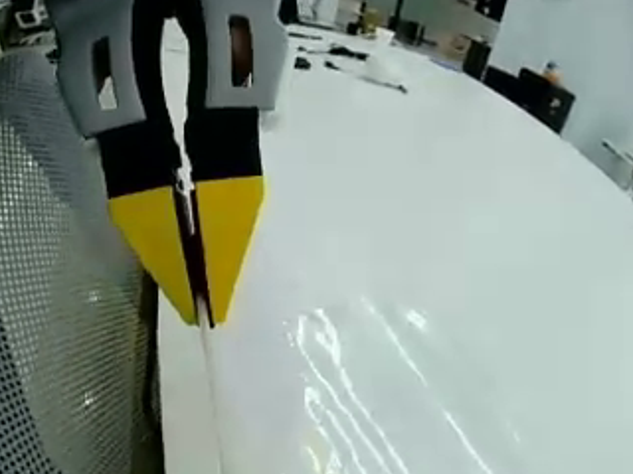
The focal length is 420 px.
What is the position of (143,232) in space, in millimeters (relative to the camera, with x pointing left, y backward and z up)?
(47, -107, 3)

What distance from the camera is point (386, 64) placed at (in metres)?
0.866

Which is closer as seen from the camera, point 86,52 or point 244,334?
point 86,52

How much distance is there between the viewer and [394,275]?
12.62 inches

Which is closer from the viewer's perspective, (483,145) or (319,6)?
(483,145)

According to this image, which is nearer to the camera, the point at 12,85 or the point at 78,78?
the point at 78,78

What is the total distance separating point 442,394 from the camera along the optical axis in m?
0.238

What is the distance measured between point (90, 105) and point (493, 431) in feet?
0.868

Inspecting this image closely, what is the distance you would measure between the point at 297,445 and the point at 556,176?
79.3cm

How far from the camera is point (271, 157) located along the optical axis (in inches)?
17.10

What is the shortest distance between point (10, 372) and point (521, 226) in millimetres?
521

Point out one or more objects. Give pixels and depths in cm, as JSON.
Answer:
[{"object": "wide table", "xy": [560, 279], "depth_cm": 40.8}]

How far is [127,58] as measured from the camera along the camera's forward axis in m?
0.098

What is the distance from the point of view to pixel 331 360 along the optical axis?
0.777 feet

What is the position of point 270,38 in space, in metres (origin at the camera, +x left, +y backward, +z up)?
(0.010, -0.108, 0.057)

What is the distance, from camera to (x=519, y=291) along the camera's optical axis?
35.8cm

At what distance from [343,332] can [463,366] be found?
8.9 cm

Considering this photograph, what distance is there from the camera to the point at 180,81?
60.6 cm
